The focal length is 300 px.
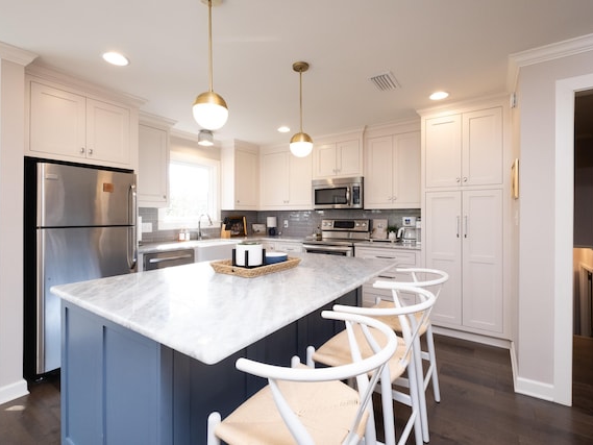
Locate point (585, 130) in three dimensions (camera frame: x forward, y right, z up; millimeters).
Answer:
(4109, 3864, 1229)

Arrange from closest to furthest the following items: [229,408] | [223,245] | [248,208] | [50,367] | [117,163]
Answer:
[229,408] → [50,367] → [117,163] → [223,245] → [248,208]

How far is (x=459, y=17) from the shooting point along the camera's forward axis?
1.81 m

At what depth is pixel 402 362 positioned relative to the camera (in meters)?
1.34

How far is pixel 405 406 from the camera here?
6.67 ft

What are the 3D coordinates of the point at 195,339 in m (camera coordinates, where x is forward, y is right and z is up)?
(0.85, -0.29, -0.33)

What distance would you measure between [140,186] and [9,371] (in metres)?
1.93

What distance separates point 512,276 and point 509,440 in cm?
153

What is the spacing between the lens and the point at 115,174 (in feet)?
8.75

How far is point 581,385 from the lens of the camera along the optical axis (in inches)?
89.6

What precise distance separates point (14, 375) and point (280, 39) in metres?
3.00

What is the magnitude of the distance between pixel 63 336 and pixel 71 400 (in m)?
0.31

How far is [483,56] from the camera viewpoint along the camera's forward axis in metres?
2.26

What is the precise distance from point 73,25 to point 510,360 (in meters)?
4.18

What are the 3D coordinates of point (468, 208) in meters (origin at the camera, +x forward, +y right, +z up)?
(3.10, 1.75, 0.14)

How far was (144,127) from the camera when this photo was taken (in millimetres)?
3383

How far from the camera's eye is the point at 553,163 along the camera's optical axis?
82.0 inches

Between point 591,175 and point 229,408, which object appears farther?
point 591,175

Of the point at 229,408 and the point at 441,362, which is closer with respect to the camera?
the point at 229,408

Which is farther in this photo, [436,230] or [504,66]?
[436,230]

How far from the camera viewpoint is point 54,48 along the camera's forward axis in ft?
6.75

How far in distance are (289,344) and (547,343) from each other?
1.85 m

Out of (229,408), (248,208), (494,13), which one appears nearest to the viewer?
(229,408)
